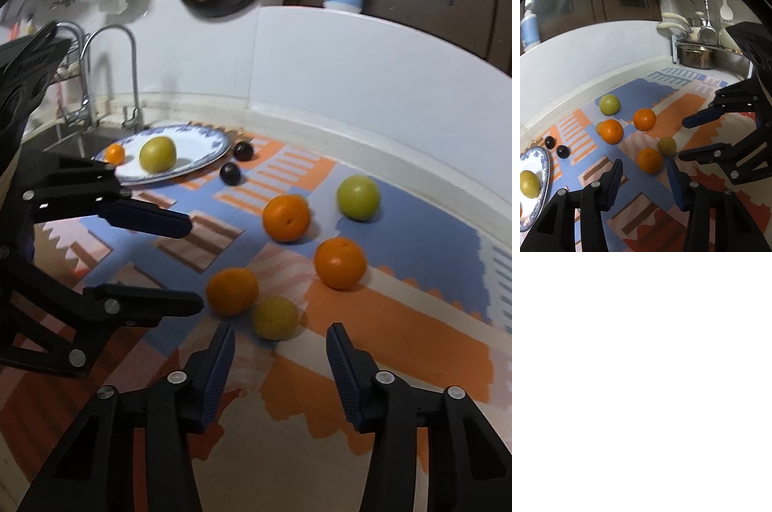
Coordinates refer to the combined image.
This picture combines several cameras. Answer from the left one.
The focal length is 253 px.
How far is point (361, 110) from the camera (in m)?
0.316
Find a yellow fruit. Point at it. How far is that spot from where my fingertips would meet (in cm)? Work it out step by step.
Where the fingertips would meet: pixel (282, 330), depth ≈ 12.9 cm
Yellow fruit: pixel (276, 318), depth ≈ 14.6 cm
Ahead = object depth - fingertip depth = 14.6 - 12.9 = 1.7 cm
Right of the fingertips ≈ -0.4 cm
Down from the fingertips ≈ -0.3 cm
Straight-line distance = √(ahead² + right² + down²) = √(1.7² + (-0.4)² + (-0.3)²) = 1.8 cm
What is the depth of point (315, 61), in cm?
29.1
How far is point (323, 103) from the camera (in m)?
0.335
